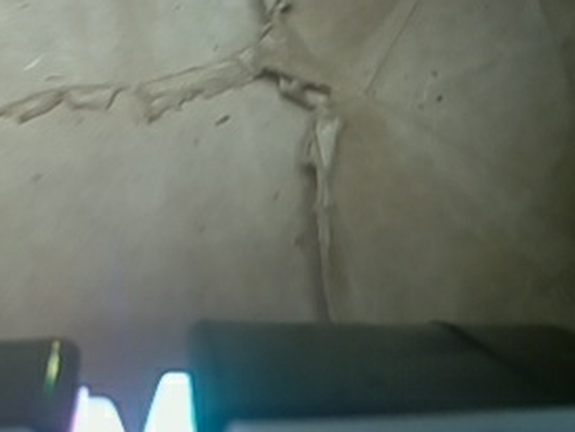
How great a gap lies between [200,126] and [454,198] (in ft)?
0.16

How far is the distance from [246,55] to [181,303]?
0.05 meters

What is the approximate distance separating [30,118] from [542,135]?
0.10 m

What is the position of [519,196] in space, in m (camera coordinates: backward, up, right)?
(-0.143, 0.004, 0.043)

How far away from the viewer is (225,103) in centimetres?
13.1

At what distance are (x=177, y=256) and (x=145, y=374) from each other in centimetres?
2.3

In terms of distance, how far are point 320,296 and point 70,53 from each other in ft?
0.22

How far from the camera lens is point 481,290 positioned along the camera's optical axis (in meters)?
0.14

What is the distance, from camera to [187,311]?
0.13 m

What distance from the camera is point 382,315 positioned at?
0.460ft

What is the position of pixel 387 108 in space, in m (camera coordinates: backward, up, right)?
(-0.136, 0.020, 0.019)

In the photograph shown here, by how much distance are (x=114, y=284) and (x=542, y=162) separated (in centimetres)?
8.4

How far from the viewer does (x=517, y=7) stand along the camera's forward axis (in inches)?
5.42

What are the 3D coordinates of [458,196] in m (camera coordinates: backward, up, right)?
(-0.141, 0.004, 0.032)

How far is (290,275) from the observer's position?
137mm

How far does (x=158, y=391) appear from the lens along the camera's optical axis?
0.441 ft

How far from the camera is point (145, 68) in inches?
4.98

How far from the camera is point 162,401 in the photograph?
0.14 meters
